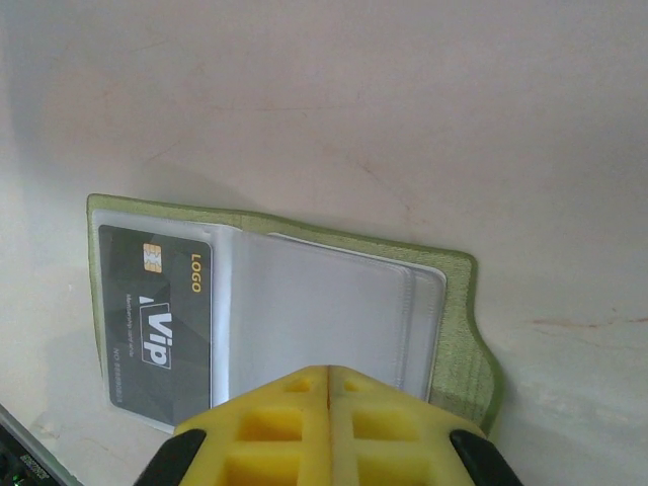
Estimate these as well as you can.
How far ahead along the tool axis is the black VIP card at [157, 324] from the TCP in cm? Roughly is fine. Tell me briefly.
Something like 6 cm.
Q: lateral offset of the card holder at [295, 305] from the end effector's fingertips. I need it in cm. Roughly is fine. Tell me briefly.
Looks like 1 cm to the left.
In 3D, how far are the fingertips from the empty sleeve at [324, 315] in cm? Roughly is fine. Tell me briefly.
About 5 cm from the empty sleeve at [324, 315].
how far ahead along the gripper direction is the card holder at [295, 305]
I need it in cm. Roughly is fine. Tell me briefly.
Around 5 cm to go.
Left or right: which way must the jaws travel to line up with the black VIP card at [157, 324]? Tell me briefly.
Looks like left.
